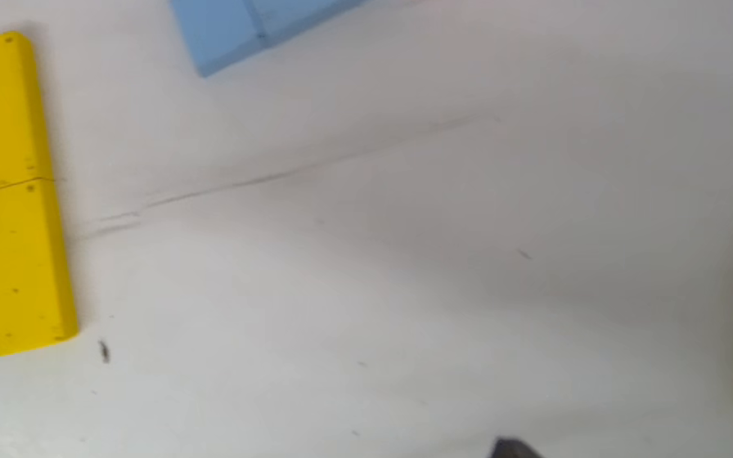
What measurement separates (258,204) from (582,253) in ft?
0.388

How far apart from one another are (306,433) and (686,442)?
0.128 m

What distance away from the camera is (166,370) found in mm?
209

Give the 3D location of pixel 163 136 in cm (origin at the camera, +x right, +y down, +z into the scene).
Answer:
(-8.3, -3.5, 21.1)

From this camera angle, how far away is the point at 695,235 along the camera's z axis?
0.772ft

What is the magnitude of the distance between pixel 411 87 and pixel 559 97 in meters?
0.053

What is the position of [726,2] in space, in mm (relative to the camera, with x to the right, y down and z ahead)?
(127, -80, 240)

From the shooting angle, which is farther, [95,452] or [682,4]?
[682,4]

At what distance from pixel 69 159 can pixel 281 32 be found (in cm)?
10.0

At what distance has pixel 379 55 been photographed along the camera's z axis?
223mm

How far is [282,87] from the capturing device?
0.218 m

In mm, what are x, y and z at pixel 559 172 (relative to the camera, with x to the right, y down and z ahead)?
(67, -21, 230)

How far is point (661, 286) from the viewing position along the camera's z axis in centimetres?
23.3

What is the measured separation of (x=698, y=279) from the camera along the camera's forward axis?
23.5 centimetres

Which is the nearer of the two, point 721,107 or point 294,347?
point 294,347

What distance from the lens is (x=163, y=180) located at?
211 millimetres

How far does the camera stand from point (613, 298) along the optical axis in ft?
0.757

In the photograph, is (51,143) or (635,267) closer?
(51,143)

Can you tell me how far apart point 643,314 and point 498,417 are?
6.1cm

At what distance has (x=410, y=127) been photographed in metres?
0.223

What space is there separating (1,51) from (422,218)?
7.08 inches
